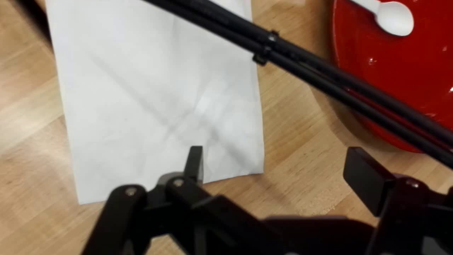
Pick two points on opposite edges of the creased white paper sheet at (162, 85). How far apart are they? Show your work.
Actual span ≈ 16.7 cm
Edge pixels: (62, 102), (256, 70)
Span in pixels = √((256 - 62)² + (102 - 70)²) = 197 px
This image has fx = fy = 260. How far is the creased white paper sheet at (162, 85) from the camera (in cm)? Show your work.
Depth = focal length · actual span / span in pixels = 260 · 16.7 / 197 = 22.0 cm
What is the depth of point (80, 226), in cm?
21.4
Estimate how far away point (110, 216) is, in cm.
9.1
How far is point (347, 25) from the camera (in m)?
0.257
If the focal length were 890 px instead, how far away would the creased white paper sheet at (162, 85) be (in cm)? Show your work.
Depth = focal length · actual span / span in pixels = 890 · 16.7 / 197 = 75.4 cm
